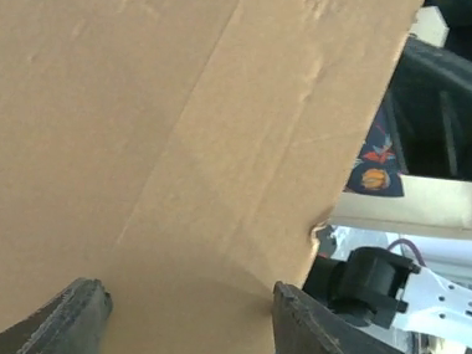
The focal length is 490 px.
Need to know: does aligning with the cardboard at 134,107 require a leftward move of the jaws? Yes.
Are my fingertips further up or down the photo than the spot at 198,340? Up.
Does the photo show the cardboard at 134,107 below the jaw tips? No.
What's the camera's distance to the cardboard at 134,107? 17.1 cm.
